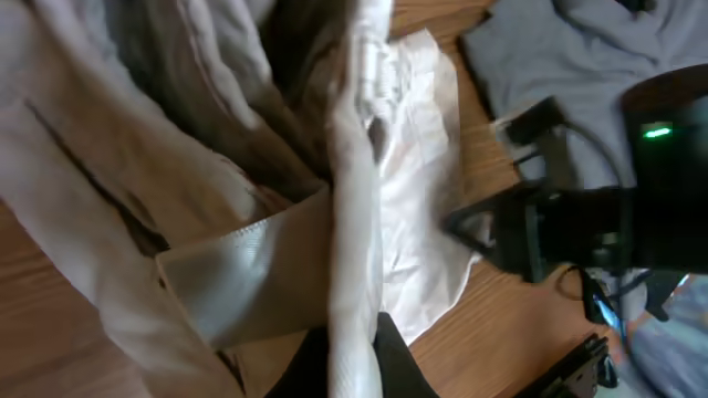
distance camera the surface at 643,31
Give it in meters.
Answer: I'd estimate 0.461 m.
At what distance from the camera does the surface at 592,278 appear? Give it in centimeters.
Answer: Around 50.4 cm.
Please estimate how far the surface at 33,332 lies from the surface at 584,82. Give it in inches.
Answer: That's roughly 22.9 in.
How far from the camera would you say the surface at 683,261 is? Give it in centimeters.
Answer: Approximately 21.3 cm.
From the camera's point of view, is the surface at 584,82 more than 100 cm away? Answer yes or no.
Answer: no
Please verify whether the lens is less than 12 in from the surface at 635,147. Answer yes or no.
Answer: yes
